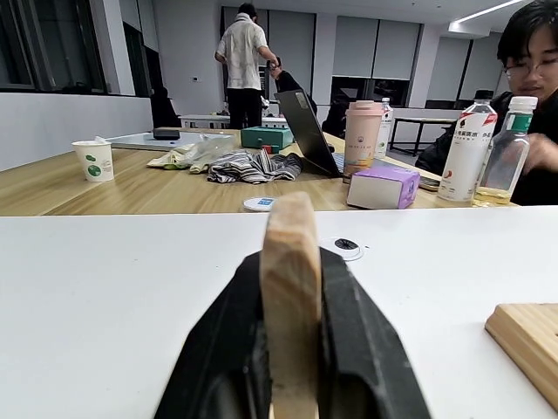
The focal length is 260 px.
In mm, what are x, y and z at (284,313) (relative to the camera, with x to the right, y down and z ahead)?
(-1, 19, 62)

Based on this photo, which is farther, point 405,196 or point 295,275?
point 405,196

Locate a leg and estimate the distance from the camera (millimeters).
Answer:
(291,254), 58 millimeters

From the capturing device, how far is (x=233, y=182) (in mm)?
520

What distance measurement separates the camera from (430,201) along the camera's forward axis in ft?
1.468

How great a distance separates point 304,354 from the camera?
6.5 cm

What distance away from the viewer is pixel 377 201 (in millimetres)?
394

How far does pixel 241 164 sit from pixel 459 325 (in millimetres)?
462

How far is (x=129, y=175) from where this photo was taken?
1.714 feet

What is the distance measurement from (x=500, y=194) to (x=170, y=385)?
1.747ft

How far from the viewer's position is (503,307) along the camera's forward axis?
0.166 meters

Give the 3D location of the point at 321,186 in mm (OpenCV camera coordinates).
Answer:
(64, -84, 506)

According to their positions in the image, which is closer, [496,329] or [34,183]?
[496,329]

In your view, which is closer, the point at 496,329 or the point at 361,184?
the point at 496,329

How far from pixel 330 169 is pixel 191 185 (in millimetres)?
299

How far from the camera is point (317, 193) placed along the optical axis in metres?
0.471

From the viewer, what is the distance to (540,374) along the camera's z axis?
137 millimetres

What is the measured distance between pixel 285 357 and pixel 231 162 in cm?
51.2
